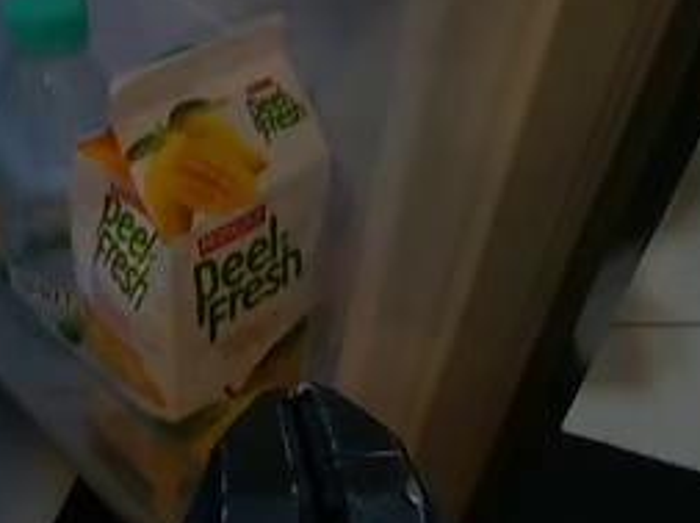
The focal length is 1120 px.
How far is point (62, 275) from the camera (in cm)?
40.6
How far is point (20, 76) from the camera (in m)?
0.384
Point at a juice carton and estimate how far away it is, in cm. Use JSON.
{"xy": [200, 189], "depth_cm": 32.4}
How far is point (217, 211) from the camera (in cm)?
32.7
